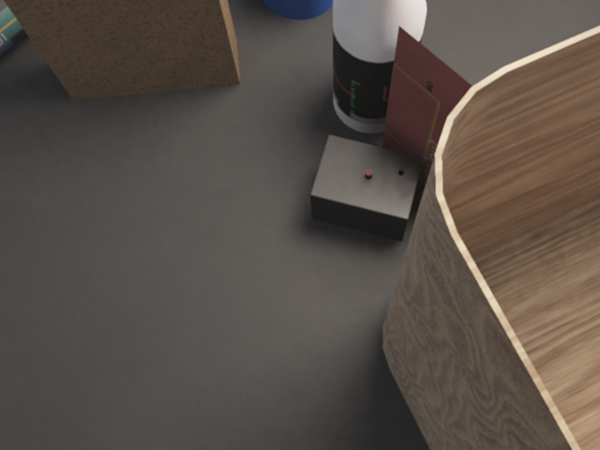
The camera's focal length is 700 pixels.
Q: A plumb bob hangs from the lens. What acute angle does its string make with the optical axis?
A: 20 deg
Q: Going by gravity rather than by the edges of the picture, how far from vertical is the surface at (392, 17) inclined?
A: 27 deg
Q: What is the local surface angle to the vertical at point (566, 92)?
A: 0 deg
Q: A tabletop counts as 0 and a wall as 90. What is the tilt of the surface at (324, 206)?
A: 90 deg
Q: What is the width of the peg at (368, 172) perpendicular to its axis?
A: 0.5 centimeters
